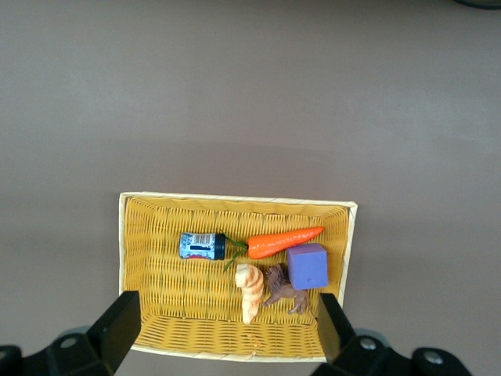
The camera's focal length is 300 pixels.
With respect to the fingers, the cube is located on the right.
